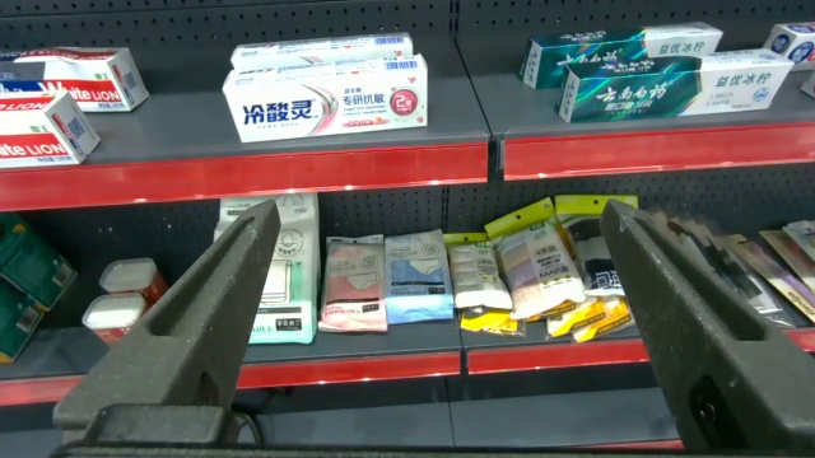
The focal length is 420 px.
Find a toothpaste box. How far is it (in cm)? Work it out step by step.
Position in the image: (692, 38)
Edges: (522, 64), (716, 45)
Span in pixels = √((716 − 522)² + (64 − 45)²) = 195 px
True span ≈ 22.4 cm
Depth = focal length × true span ÷ span in pixels = 420 × 22.4 ÷ 195 = 48.2 cm
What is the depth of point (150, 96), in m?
0.500
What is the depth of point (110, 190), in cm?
40.7
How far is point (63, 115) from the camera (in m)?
0.379
